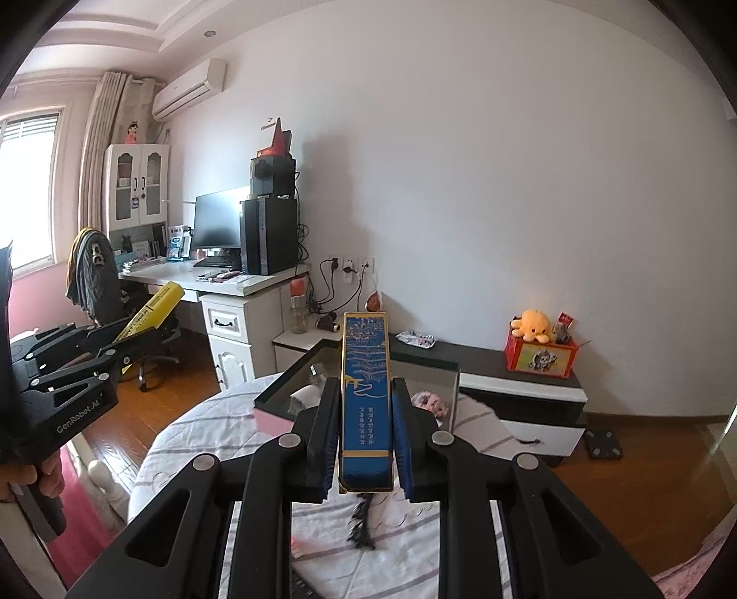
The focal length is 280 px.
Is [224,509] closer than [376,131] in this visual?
Yes

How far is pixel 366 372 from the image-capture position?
0.103 meters

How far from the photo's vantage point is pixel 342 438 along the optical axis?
0.088 metres

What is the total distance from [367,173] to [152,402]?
1838mm

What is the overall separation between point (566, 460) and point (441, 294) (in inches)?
44.05

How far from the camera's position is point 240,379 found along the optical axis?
128.3cm

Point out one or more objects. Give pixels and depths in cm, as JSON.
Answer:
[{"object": "striped bed", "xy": [193, 429], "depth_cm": 36.7}, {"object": "slim blue box", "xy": [366, 405], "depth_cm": 9.5}]

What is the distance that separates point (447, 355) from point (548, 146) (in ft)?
3.782

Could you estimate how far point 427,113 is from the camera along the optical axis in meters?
1.109

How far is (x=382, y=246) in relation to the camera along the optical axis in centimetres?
139.9

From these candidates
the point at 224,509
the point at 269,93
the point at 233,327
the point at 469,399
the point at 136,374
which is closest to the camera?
the point at 224,509

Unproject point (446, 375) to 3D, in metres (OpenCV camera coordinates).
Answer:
(0.157, 0.112, 0.512)

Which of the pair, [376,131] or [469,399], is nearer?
[469,399]

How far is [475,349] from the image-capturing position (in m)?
1.347

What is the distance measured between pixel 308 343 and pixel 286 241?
20.74 inches

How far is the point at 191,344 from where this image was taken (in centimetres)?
210.6

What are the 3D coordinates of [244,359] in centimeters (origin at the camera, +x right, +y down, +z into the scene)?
(-54.5, 20.0, 121.9)

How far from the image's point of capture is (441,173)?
119.2 centimetres
